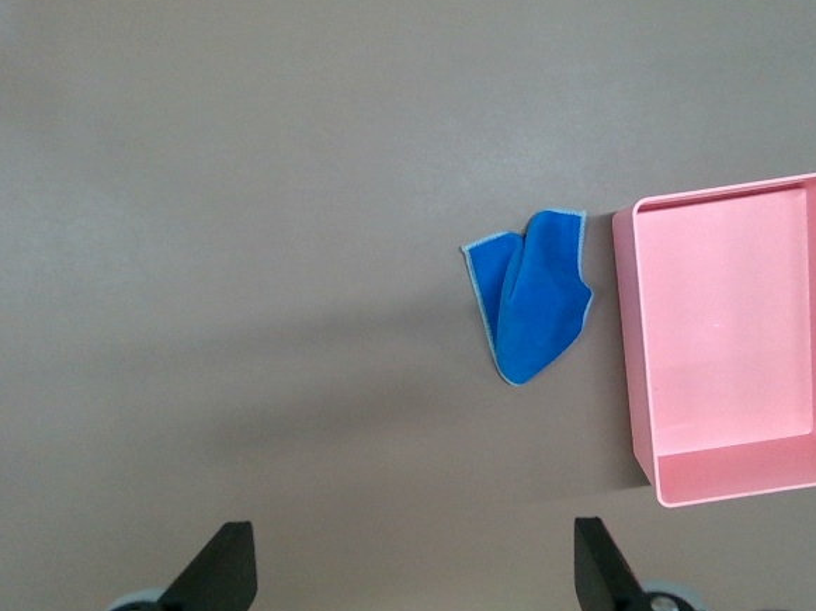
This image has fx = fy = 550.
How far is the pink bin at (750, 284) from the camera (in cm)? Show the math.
Real size ≈ 33.4 cm
Opposite edges: (746, 184), (776, 490)
Size in the image = sqrt((776 - 746)^2 + (490 - 184)^2) = 307 px
Depth = focal length * real size / size in the image = 550 * 33.4 / 307 = 59.8 cm
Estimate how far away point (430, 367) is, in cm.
64.6
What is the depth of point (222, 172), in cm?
60.2
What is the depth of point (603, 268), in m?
0.626
